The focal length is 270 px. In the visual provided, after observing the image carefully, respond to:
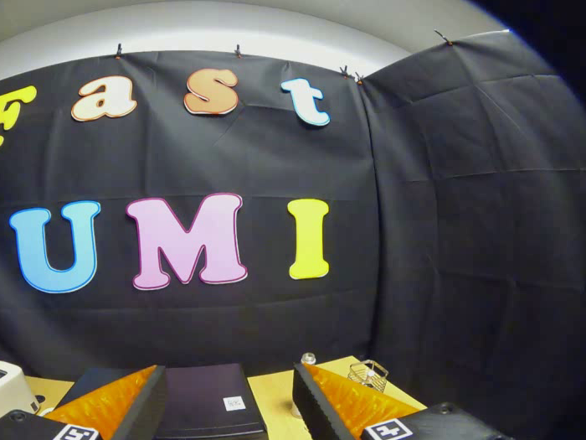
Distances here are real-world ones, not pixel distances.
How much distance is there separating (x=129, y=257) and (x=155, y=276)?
104mm

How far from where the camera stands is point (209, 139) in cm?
88.3

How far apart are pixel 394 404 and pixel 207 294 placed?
0.80m

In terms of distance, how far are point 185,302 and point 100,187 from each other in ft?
1.67

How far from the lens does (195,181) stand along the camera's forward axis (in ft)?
2.74

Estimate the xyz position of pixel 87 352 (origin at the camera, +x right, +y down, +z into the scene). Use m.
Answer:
(-0.628, 0.468, 0.581)

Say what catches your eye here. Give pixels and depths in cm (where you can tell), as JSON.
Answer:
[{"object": "small wire basket", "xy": [368, 375]}, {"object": "black toaster oven", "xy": [210, 427], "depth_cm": 25.3}, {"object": "small clear bottle", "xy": [307, 360]}]

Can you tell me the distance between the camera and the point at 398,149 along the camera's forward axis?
114.7 cm

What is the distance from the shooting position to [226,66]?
0.97m

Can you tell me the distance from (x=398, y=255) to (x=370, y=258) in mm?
132

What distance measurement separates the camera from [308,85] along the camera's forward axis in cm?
112.4

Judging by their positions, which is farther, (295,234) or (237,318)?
(295,234)

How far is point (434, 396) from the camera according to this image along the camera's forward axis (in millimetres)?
871

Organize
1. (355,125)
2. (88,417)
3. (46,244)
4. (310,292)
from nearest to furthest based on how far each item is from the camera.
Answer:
1. (88,417)
2. (46,244)
3. (310,292)
4. (355,125)

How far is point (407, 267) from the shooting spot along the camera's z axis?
108.4 cm

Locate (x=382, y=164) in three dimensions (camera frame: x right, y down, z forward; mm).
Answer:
(415, -291, 1180)

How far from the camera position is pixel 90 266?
0.65 metres

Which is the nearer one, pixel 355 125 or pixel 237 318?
pixel 237 318
